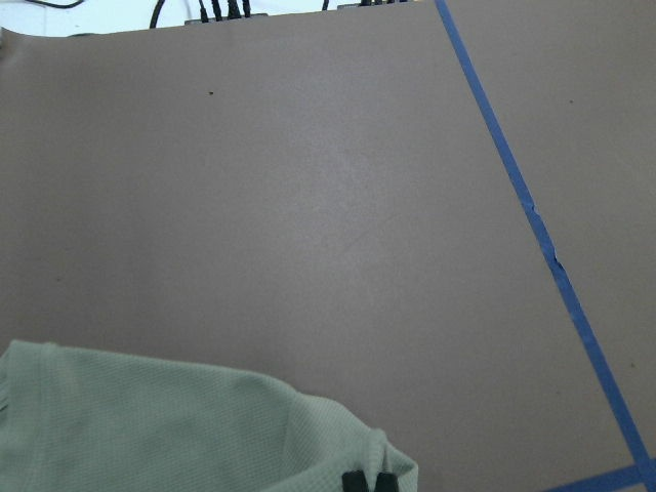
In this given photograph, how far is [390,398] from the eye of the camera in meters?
0.281

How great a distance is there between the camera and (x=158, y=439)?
0.856 ft

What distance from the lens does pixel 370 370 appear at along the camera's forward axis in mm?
287

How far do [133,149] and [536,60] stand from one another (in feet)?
1.121

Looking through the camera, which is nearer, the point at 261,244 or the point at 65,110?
the point at 261,244

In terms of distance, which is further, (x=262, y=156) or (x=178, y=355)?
(x=262, y=156)

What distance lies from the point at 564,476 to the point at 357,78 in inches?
12.38

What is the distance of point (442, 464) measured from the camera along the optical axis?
26.6 cm

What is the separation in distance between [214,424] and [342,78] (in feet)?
0.912

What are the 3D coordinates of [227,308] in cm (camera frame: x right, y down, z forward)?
(-6.4, 4.0, 29.7)

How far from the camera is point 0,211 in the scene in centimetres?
31.6

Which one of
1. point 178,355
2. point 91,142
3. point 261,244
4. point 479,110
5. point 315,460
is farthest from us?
point 479,110

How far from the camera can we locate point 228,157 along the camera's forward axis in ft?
1.138

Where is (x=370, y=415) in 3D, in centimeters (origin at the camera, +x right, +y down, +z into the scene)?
(2.4, 9.9, 27.5)

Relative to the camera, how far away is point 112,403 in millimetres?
268

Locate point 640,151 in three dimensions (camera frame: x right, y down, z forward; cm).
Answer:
(24.7, -7.4, 37.6)

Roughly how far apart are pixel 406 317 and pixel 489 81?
0.223 metres

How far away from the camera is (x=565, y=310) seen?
31.3 centimetres

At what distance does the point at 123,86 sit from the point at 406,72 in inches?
8.96

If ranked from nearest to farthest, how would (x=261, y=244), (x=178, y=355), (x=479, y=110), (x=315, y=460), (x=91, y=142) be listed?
(x=315, y=460) → (x=178, y=355) → (x=261, y=244) → (x=91, y=142) → (x=479, y=110)

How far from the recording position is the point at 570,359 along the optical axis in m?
0.298

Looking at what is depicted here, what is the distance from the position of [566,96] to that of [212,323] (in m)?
0.336
